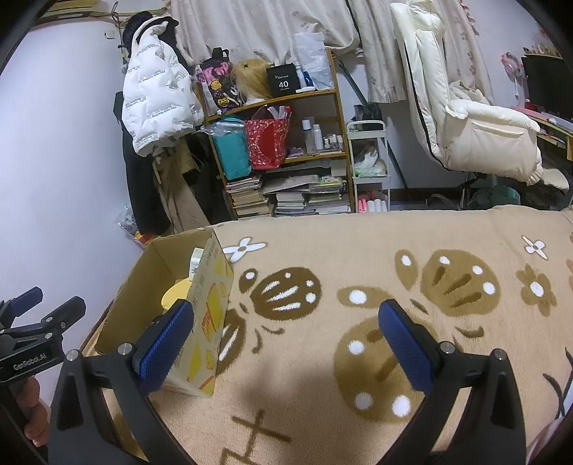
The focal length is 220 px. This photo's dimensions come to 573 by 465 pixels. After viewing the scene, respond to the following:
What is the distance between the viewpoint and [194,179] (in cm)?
116.4

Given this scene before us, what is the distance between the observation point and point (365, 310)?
294 mm

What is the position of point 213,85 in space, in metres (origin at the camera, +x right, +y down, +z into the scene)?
(-0.354, -0.731, 0.839)

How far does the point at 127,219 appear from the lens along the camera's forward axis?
3.276 ft

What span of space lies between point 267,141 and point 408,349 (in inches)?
40.04

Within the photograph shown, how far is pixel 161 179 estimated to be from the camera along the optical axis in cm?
98.9

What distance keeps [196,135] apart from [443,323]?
137.4 centimetres

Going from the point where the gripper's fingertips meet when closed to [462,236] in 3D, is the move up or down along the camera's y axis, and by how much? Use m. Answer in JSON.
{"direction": "up", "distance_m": 0.038}

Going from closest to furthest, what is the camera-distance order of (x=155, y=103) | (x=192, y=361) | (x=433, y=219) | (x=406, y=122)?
(x=192, y=361), (x=433, y=219), (x=155, y=103), (x=406, y=122)

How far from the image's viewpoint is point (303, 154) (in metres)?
1.079

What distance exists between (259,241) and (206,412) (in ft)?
1.198

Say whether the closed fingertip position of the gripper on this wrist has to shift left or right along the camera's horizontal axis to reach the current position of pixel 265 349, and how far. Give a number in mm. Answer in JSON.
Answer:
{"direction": "left", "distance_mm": 31}

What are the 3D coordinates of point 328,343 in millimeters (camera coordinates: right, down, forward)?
(56, 142, 264)

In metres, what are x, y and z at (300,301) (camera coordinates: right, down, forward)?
(0.022, 0.101, 0.335)

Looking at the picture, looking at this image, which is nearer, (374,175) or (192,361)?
(192,361)

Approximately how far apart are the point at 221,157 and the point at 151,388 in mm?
1139

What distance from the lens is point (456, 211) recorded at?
0.437 m

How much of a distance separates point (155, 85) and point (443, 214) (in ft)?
3.729

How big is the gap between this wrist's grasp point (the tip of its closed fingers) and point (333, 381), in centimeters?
17.2

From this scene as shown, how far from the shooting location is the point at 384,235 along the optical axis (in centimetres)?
42.4

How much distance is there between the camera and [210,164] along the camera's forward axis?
1.221 meters

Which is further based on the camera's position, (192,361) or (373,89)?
(373,89)

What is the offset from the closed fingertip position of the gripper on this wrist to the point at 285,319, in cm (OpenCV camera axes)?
(-0.2, 8.7, 18.3)

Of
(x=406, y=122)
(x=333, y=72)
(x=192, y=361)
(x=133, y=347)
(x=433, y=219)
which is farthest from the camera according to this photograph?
(x=406, y=122)

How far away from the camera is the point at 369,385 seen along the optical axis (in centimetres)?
20.1

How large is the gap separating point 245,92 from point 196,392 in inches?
47.08

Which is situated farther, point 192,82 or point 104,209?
point 104,209
